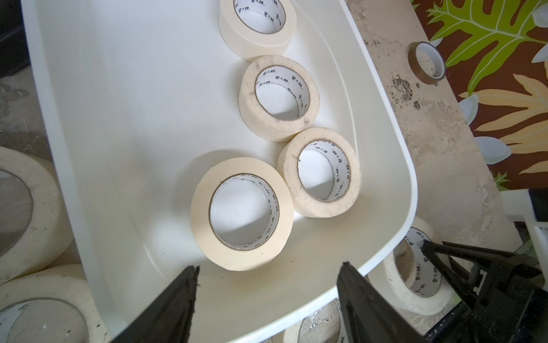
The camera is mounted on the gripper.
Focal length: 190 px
Q1. You're trying to reach the smooth white plastic tub at column 137, row 70. Move left or right?
A1. left

Q2. How deep is the smooth white plastic tub at column 137, row 70 relative to the fingertips, in the gripper's pointing direction, in cm? Digits only.
A2. 21.5

Q3. For pointing straight at the smooth white plastic tub at column 137, row 70, is the needed shift up or down in the camera frame?
A3. up

Q4. I want to know the distance between the gripper fingertips and the removed art tape roll at column 276, row 69. Use cm. Digits only.
A4. 26.1

